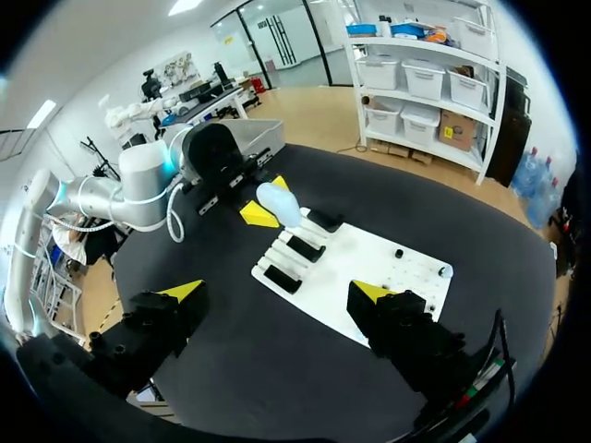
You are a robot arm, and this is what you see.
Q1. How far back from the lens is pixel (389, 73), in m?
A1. 0.934

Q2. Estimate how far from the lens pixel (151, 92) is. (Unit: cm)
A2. 209.0

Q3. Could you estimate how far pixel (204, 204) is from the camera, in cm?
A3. 24.3

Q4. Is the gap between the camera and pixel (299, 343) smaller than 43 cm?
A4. Yes

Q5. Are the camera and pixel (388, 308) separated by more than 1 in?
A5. Yes

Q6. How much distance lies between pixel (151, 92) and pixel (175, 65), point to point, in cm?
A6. 153.0

